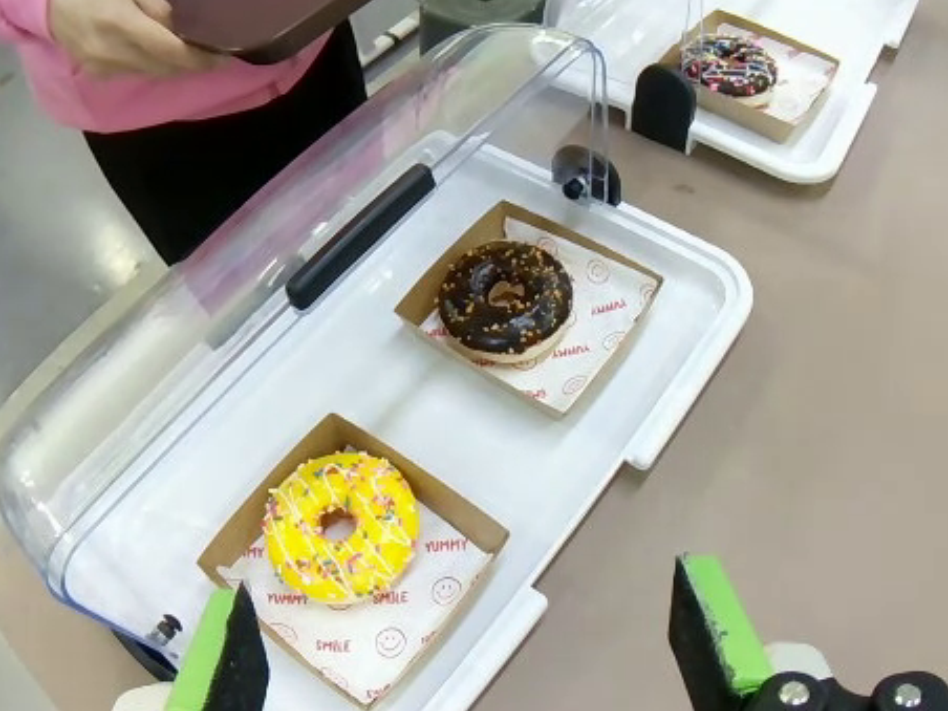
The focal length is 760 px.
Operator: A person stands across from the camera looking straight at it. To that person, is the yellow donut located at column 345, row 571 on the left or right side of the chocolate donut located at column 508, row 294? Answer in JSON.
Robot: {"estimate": "right"}
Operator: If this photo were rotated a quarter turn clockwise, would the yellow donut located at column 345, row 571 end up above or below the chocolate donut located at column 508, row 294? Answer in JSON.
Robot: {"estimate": "above"}
